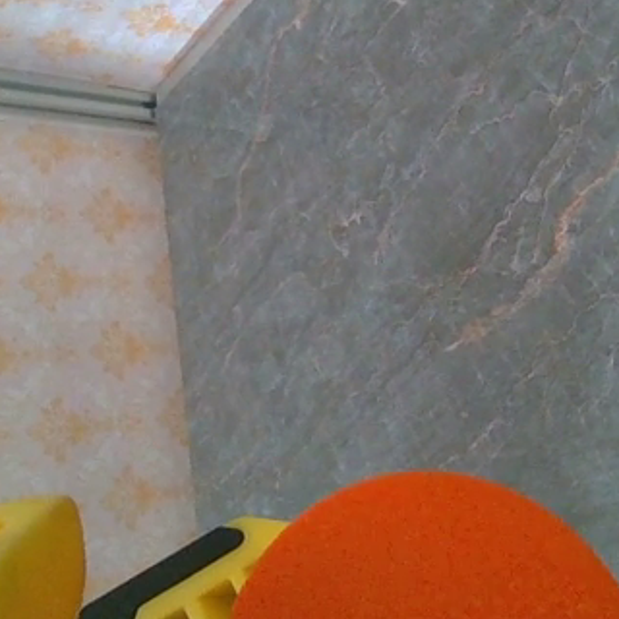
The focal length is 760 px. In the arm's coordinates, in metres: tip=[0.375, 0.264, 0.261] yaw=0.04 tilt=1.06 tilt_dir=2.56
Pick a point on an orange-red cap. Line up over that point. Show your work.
Orange-red cap: pixel (434, 604)
Going straight down, the gripper lands at: (357, 533)
Error right in the picture ≈ 0.010 m
Error up in the picture ≈ -0.007 m
Picture right, in the arm's axes = (cos(yaw), sin(yaw)) = (cos(0.04), sin(0.04)) = (0.999, 0.040)
Picture up, in the arm's axes = (-sin(yaw), cos(yaw)) = (-0.040, 0.999)
Move = error right * picture right + error up * picture up = 0.010 * (0.999, 0.040) + (-0.007) * (-0.040, 0.999) = (0.010, -0.007) m
Target = tip + move = (0.375, 0.264) + (0.010, -0.007) = (0.385, 0.257) m
Distance to move = sqrt(0.010^2 + (-0.007)^2) = 0.012 m
Lined up to begin with (within 0.02 m)? 0.012 < 0.02, so yes
